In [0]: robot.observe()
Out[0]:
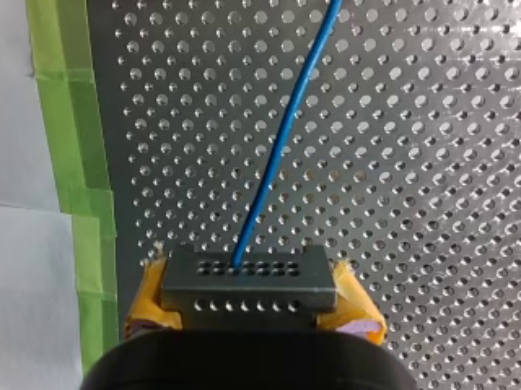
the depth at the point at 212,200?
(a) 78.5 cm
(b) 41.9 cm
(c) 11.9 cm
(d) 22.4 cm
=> b
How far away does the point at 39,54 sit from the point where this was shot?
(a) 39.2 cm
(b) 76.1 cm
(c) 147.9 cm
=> a
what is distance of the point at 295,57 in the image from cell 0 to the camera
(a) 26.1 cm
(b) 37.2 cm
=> b
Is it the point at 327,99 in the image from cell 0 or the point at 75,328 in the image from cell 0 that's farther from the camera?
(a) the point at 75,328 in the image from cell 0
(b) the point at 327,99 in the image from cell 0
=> a
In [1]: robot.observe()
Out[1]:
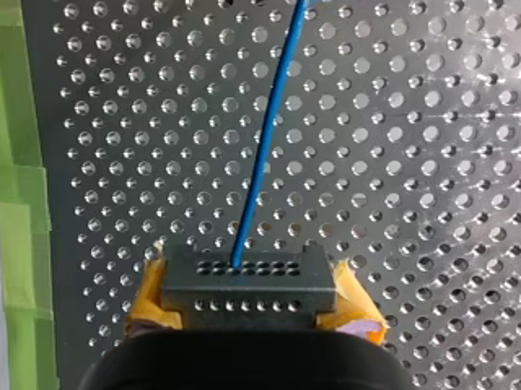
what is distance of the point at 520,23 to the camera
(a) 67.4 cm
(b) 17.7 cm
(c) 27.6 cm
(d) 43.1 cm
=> c
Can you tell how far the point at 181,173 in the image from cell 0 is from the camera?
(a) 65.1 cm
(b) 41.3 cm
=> b
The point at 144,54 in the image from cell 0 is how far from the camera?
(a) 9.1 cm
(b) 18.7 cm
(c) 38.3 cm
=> c
